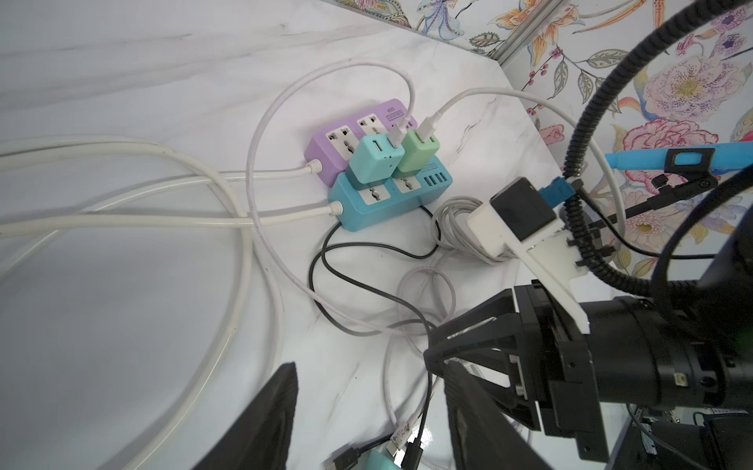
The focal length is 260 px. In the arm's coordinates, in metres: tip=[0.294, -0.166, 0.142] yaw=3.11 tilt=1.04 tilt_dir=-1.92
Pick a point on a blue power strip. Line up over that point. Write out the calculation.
Blue power strip: pixel (366, 214)
Spot straight below the gripper: (289, 379)
Offset right in the image ≈ 0.044 m
Offset up in the image ≈ 0.127 m
Image right, in the arm's axes = (cos(yaw), sin(yaw)) = (cos(3.11), sin(3.11)) = (-1.000, 0.032)
Image up, in the arm's axes = (-sin(yaw), cos(yaw)) = (-0.032, -1.000)
Move = offset right × image right + offset up × image up = 0.044 × (-1.000, 0.032) + 0.127 × (-0.032, -1.000) = (-0.048, -0.126) m
Target = tip + move = (0.294, -0.166) + (-0.048, -0.126) = (0.246, -0.292) m
Length of the move = √((-0.048)² + (-0.126)²) = 0.135 m
Lined up already (within 0.02 m)? 0.135 ≥ 0.02, so no
